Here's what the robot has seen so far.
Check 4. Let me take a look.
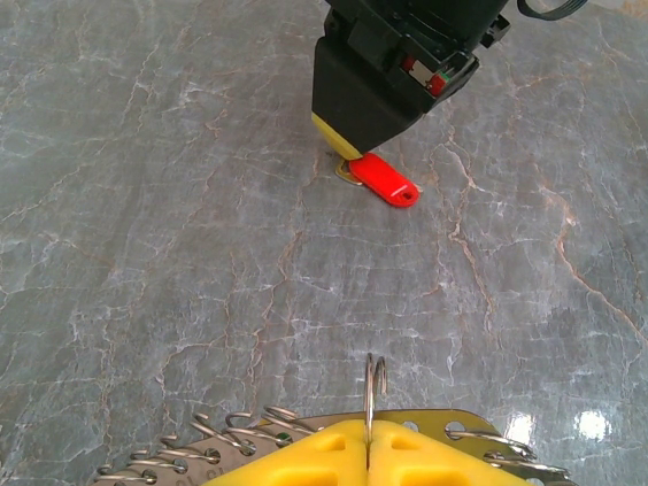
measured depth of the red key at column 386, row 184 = 264 mm
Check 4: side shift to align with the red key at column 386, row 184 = 10 mm right
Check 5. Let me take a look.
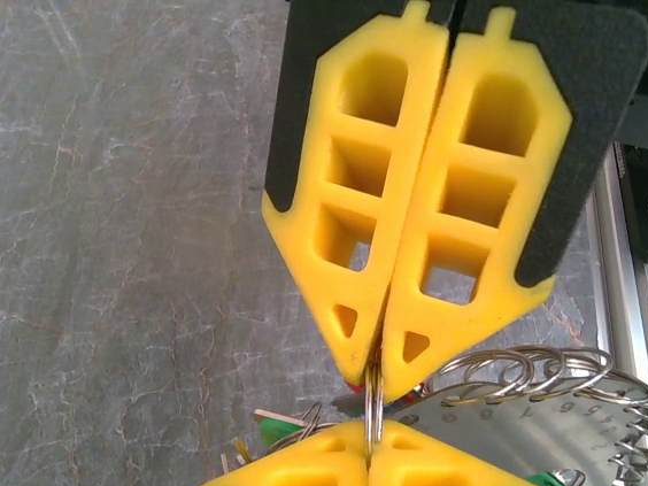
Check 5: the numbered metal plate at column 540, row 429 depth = 128 mm
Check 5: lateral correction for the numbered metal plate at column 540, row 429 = right
